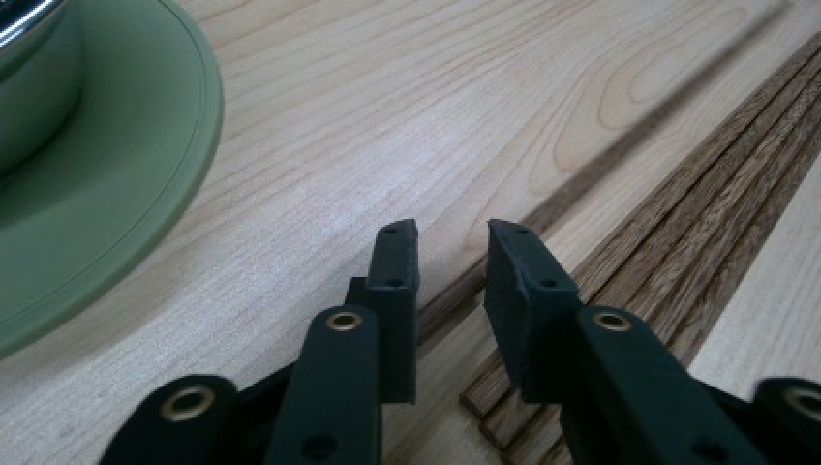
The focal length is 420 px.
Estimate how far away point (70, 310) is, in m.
0.10
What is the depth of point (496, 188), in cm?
13.2
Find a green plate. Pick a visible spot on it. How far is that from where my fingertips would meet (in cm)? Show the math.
Where the fingertips would meet: at (446, 260), depth ≈ 11.4 cm
Green plate: at (95, 198), depth ≈ 10.9 cm
Forward = object depth - fingertip depth = 10.9 - 11.4 = -0.5 cm
Right of the fingertips ≈ -9.2 cm
Down from the fingertips ≈ -1.6 cm
Straight-line distance = sqrt(forward^2 + right^2 + down^2) = sqrt((-0.5)^2 + (-9.2)^2 + (-1.6)^2) = 9.4 cm
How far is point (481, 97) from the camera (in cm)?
15.1
